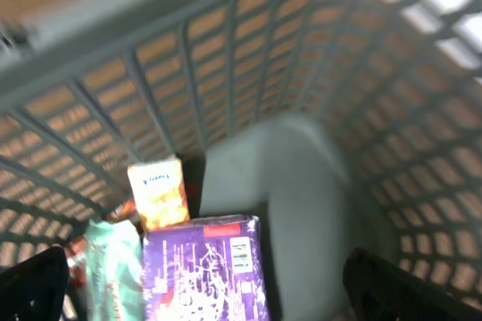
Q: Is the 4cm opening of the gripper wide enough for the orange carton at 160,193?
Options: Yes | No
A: No
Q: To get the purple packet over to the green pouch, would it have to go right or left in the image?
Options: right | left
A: left
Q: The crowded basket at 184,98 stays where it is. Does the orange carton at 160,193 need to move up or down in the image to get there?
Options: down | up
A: up
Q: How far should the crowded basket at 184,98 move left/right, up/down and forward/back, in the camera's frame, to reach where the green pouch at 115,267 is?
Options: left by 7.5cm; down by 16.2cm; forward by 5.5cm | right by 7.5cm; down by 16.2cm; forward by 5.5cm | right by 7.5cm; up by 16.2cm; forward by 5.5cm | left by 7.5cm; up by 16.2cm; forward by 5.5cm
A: left by 7.5cm; down by 16.2cm; forward by 5.5cm
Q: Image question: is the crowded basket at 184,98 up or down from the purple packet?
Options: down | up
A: up
